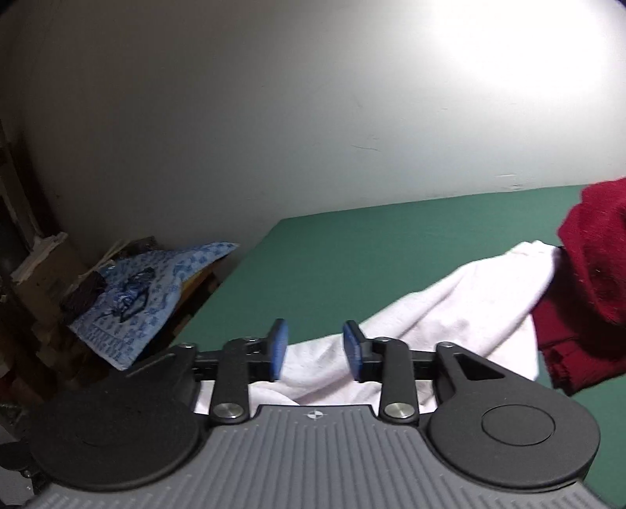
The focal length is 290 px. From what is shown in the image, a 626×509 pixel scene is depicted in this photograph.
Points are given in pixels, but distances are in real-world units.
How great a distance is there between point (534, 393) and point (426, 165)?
581mm

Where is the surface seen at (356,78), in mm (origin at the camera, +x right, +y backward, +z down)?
(83, -502, -351)

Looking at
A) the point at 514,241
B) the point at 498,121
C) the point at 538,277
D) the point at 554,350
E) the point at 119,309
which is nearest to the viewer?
the point at 554,350

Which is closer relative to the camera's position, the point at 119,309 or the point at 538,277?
the point at 538,277

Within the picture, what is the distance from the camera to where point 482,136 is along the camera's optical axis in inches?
18.80

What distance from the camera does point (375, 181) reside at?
623 mm

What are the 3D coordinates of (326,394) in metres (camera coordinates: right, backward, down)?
(0.012, -0.264, 0.136)

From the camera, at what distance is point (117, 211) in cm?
101.8

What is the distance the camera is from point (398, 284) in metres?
0.39

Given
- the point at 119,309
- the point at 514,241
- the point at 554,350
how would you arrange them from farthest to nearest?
1. the point at 119,309
2. the point at 514,241
3. the point at 554,350

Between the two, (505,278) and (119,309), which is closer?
(505,278)

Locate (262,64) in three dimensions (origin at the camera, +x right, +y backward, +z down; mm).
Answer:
(-115, -537, -419)

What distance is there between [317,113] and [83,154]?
3.508 ft

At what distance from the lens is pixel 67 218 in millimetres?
1291

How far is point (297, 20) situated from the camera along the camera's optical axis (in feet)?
1.50

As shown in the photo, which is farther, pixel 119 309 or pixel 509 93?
pixel 119 309

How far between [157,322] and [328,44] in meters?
0.67

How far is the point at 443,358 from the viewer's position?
0.267 ft

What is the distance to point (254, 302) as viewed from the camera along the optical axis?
0.47m

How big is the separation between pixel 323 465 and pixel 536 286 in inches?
12.47

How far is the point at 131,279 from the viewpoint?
75.7 centimetres

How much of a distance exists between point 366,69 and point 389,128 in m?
0.13

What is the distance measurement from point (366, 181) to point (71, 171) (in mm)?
1375
